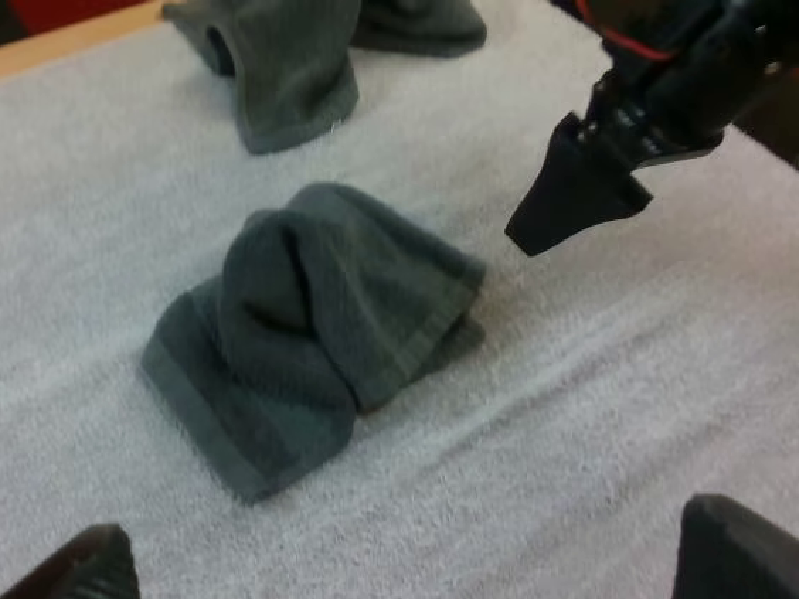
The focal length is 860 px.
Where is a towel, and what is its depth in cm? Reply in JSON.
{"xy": [337, 303], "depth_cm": 46.7}
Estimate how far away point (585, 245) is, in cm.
58.5
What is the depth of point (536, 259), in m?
0.57
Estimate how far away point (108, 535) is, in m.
0.09
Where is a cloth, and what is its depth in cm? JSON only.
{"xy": [489, 534], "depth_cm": 45.7}
